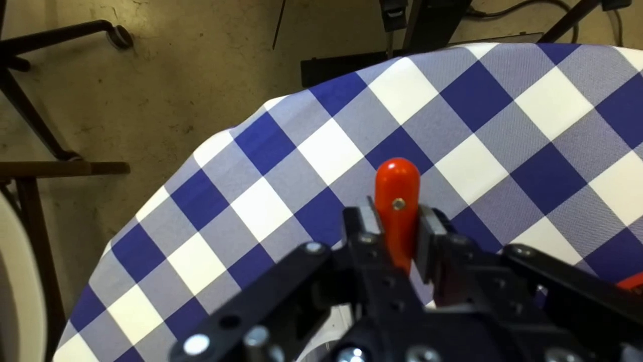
How far away does the point at 104,149 sit from the point where this was shot? Round it. Answer: ~4 ft
Guess how far the point at 179,36 is from the lens. Round it. Answer: ~4 ft
Can you tell how far the point at 196,259 is from the camera? Round it. Answer: ~1 ft
